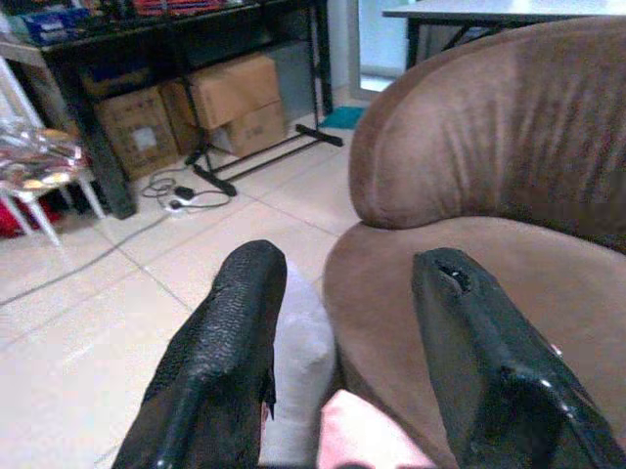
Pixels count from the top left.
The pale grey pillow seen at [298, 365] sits 61.6 centimetres from the camera.
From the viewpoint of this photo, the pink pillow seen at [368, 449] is 51.6 centimetres away.
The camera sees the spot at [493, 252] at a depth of 72.3 centimetres.
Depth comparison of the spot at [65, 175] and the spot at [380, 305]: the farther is the spot at [65, 175].
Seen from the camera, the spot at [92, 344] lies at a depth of 115.1 centimetres.
